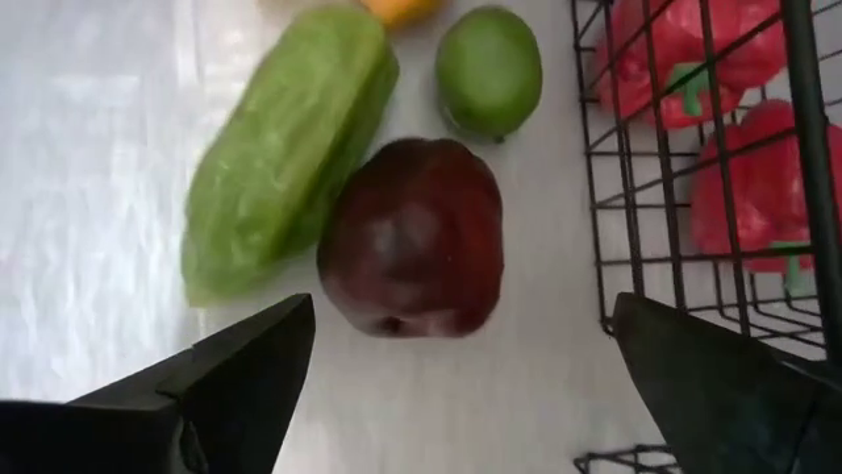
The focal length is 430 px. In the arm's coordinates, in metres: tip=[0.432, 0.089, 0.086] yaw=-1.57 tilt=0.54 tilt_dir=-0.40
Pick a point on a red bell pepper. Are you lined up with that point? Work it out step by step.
Red bell pepper: pixel (750, 66)
Spot straight below the gripper: (442, 313)
Error right in the picture ~ 0.130 m
Error up in the picture ~ 0.098 m
Picture right, in the arm's axes = (cos(yaw), sin(yaw)) = (cos(-1.57), sin(-1.57)) = (0.001, -1.000)
Picture up, in the arm's axes = (-sin(yaw), cos(yaw)) = (1.000, 0.001)
Move = error right * picture right + error up * picture up = 0.130 * (0.001, -1.000) + 0.098 * (1.000, 0.001) = (0.098, -0.130) m
New position = tip + move = (0.432, 0.089) + (0.098, -0.130) = (0.530, -0.041) m
Length of the move = sqrt(0.098**2 + (-0.130)**2) = 0.163 m
Lined up (within 0.02 m)? 0.163 >= 0.02, so no
